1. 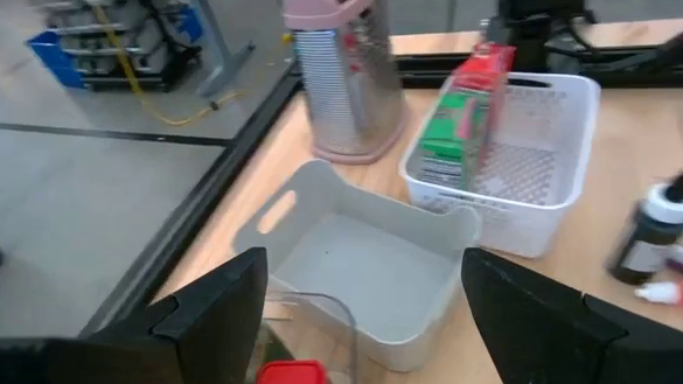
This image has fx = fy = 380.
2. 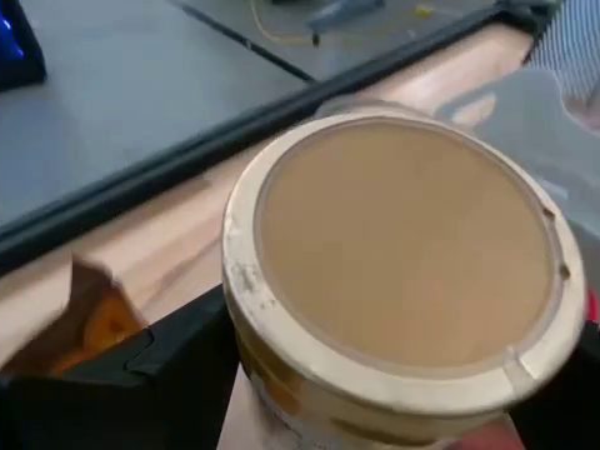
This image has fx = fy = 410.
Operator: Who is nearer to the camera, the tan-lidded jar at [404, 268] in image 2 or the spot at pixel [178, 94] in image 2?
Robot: The tan-lidded jar at [404, 268] in image 2.
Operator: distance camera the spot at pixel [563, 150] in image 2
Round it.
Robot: 0.3 meters.
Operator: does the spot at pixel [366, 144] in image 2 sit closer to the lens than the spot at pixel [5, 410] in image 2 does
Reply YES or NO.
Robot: NO.
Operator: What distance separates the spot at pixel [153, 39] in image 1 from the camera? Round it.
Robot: 2.7 meters.
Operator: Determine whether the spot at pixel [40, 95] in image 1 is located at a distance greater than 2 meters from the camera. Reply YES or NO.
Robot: YES.
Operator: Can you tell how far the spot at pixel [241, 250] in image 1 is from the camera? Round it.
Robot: 0.4 meters.
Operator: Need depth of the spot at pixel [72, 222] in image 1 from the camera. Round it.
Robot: 2.0 meters.
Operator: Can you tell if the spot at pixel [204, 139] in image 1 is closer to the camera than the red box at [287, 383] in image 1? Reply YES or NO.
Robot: NO.
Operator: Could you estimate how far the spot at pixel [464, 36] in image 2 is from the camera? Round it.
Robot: 0.5 meters.
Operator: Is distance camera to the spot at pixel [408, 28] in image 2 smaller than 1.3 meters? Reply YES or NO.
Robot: NO.
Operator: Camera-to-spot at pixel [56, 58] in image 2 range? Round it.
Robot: 2.1 meters.
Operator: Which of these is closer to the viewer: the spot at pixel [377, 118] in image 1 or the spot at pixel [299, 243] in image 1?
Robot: The spot at pixel [299, 243] in image 1.
